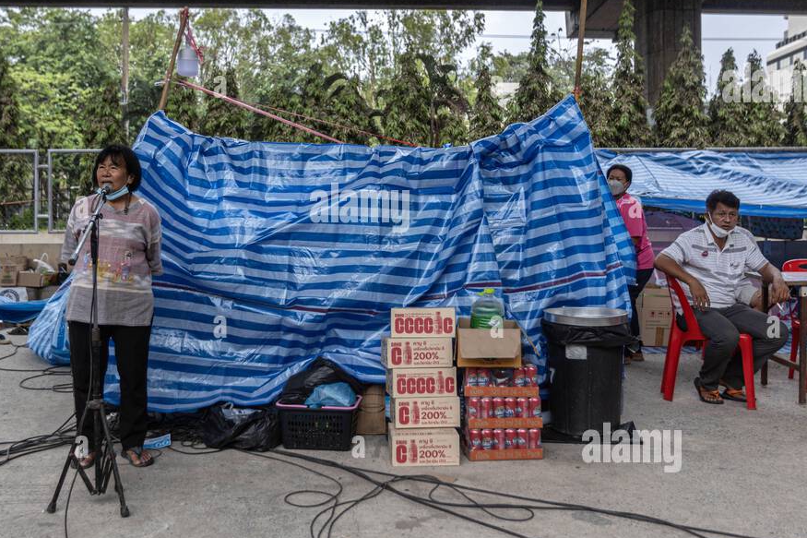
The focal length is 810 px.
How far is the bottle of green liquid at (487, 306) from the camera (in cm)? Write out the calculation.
Endpoints: (487, 287), (487, 329)
True size ≈ 27.6 cm
Size in pixels = 329 − 287 = 42 px
Depth = focal length × true size ÷ size in pixels = 810 × 27.6 ÷ 42 = 532.3 cm
